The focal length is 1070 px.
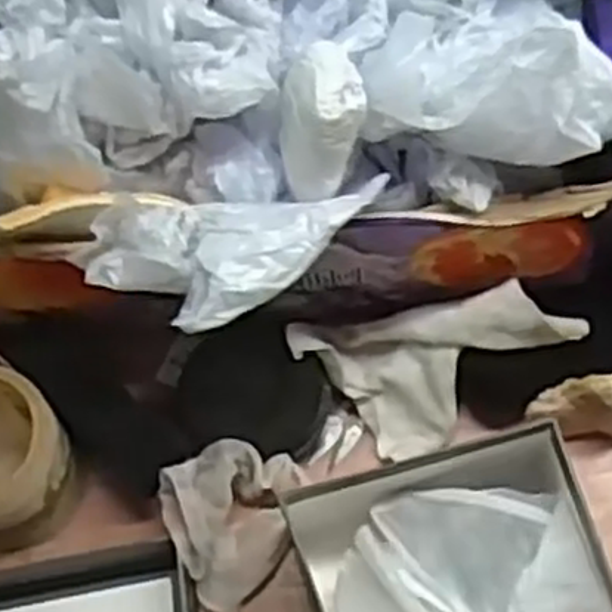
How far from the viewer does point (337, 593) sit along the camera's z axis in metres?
0.588

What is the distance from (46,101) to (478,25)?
0.223 m

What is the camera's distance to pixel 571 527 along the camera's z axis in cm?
56.1

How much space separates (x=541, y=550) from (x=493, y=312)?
0.136 meters

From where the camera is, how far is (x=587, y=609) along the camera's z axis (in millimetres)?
544

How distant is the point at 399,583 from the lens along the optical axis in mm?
546

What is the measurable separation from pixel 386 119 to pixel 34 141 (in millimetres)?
175

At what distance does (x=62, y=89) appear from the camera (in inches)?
21.12

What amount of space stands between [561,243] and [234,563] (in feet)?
0.877

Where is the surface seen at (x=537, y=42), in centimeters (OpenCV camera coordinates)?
(11.1, -12.5, 51.1)

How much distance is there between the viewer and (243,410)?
0.646 meters

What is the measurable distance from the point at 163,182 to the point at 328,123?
0.126 metres

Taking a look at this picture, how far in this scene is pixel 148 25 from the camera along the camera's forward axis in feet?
1.780

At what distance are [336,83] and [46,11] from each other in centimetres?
14.1

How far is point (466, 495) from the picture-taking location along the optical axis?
58.5 centimetres

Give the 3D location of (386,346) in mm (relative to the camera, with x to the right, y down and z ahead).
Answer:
(51, 26, 666)

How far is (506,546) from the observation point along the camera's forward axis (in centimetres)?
56.5

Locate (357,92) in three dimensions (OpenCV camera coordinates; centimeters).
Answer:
(2.5, -10.3, 52.2)
